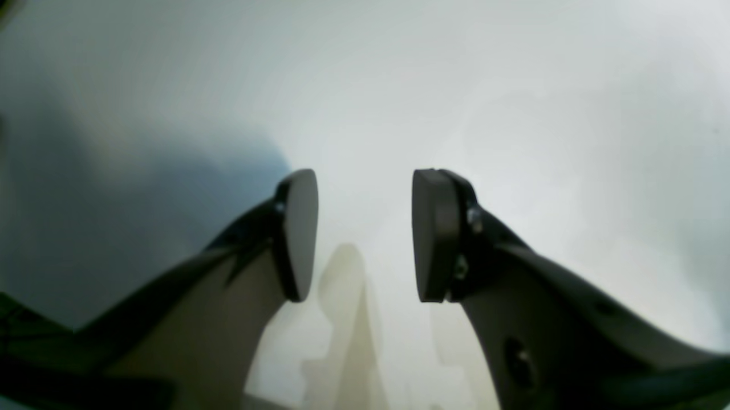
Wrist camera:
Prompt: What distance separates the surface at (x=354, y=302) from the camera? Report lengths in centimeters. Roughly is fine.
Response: 20 centimeters

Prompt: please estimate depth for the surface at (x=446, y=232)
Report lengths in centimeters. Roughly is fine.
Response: 8 centimeters

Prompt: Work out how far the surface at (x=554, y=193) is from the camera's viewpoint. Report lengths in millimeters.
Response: 201 millimeters

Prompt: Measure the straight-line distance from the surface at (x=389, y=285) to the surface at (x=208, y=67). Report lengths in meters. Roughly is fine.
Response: 0.22 meters

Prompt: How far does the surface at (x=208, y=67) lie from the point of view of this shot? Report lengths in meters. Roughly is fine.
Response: 0.24 meters

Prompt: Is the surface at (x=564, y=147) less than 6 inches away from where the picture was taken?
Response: No

